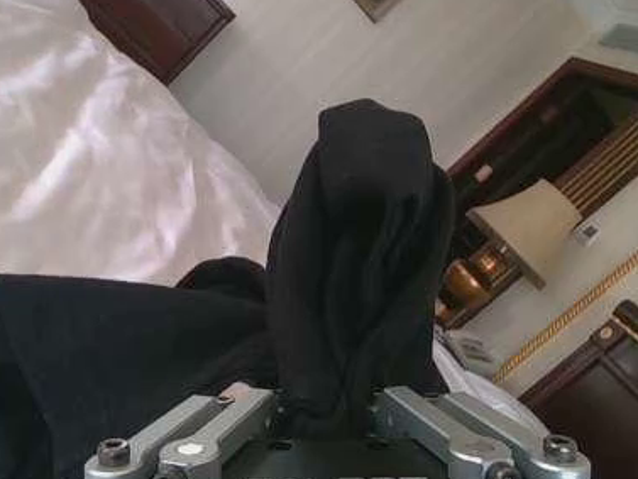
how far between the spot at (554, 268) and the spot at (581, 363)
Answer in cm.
47.4 centimetres
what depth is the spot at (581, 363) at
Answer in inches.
94.3 inches
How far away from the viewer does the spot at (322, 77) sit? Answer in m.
3.638 metres
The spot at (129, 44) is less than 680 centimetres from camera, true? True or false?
True
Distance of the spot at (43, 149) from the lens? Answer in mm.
714 millimetres
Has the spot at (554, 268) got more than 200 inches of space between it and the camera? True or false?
False
